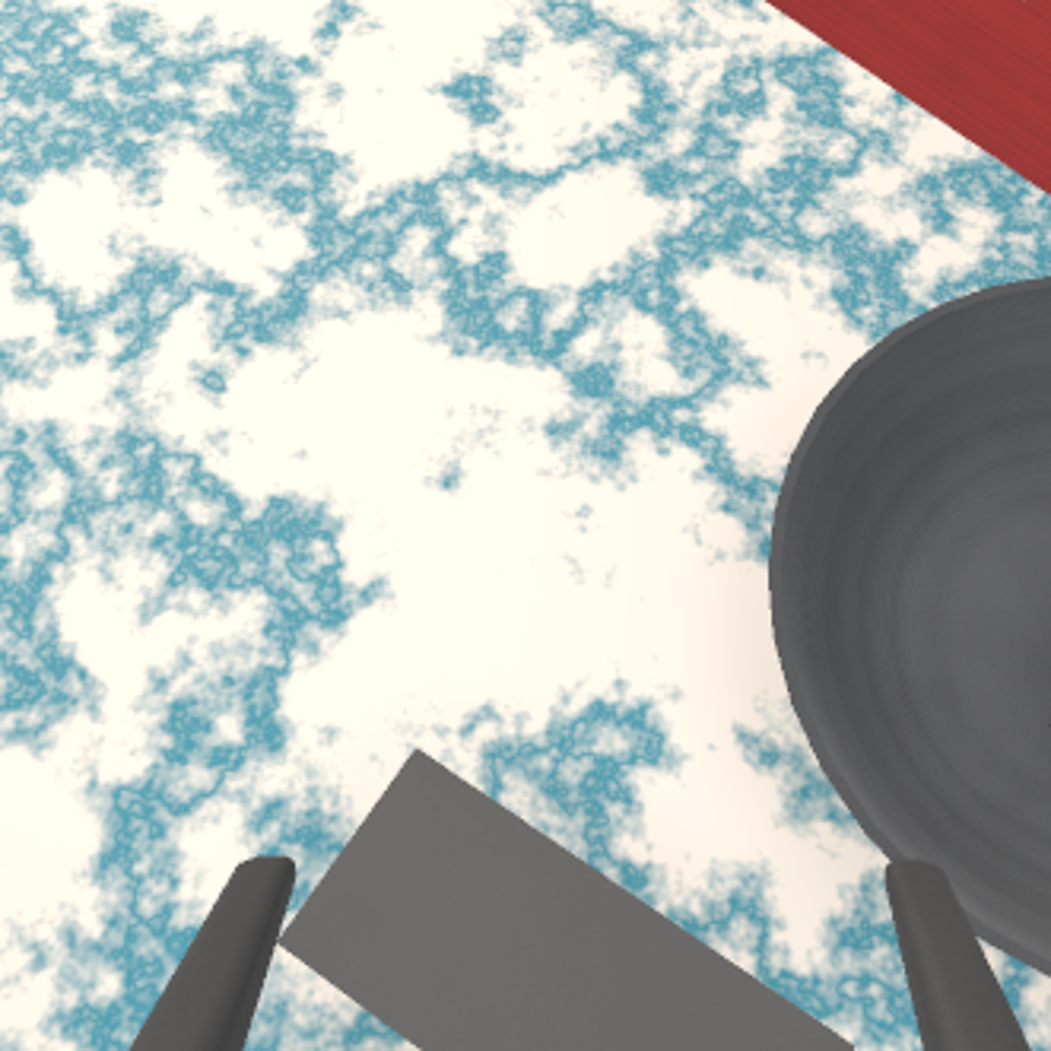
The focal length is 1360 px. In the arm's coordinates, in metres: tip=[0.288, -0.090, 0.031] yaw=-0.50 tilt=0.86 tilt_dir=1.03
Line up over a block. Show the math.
Block: pixel (560, 989)
Where the gripper would land if it went straight down: (583, 959)
Offset right in the image ~ -0.004 m
Offset up in the image ~ -0.005 m
Image right, in the arm's axes = (cos(yaw), sin(yaw)) = (cos(-0.50), sin(-0.50)) = (0.878, -0.479)
Image up, in the arm's axes = (-sin(yaw), cos(yaw)) = (0.479, 0.878)
Move = offset right * image right + offset up * image up = -0.004 * (0.878, -0.479) + (-0.005) * (0.479, 0.878) = (-0.006, -0.002) m
Goal = tip + move = (0.288, -0.090) + (-0.006, -0.002) = (0.282, -0.092) m
Distance to move = sqrt((-0.006)**2 + (-0.002)**2) = 0.006 m
Lined up already (within 0.02 m)? 0.006 < 0.02, so yes
